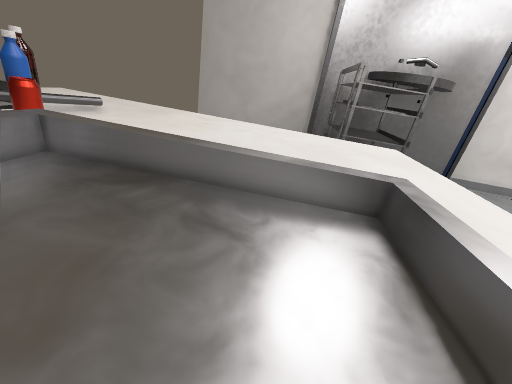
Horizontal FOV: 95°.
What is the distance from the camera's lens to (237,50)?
3.37 metres

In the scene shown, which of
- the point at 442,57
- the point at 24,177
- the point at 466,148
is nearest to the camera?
the point at 24,177

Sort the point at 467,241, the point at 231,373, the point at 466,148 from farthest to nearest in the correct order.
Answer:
1. the point at 466,148
2. the point at 467,241
3. the point at 231,373

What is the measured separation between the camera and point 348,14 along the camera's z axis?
2971mm

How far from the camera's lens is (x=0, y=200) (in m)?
0.21

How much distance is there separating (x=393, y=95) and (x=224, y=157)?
3789mm

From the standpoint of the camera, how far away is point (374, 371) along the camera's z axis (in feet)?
0.42

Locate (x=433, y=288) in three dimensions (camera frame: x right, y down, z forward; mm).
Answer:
(141, 77, 186)

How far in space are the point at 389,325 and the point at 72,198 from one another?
0.29 m

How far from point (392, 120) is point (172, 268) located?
3.97 meters

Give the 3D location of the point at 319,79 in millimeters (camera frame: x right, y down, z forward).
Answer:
(922, -1633, 3381)

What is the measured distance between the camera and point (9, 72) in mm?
646

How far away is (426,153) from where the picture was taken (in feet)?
11.49

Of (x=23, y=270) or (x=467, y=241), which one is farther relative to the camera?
(x=467, y=241)

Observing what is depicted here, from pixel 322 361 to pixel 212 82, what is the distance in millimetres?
3955

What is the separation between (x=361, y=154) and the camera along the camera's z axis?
785 mm

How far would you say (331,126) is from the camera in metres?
3.33

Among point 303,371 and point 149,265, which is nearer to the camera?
point 303,371

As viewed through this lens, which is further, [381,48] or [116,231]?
[381,48]

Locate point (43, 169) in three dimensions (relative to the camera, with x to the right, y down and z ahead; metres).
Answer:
(-0.252, -0.027, 0.276)

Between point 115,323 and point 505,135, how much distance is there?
195.39 inches

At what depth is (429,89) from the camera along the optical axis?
2.25 meters

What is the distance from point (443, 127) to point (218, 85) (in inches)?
131.94
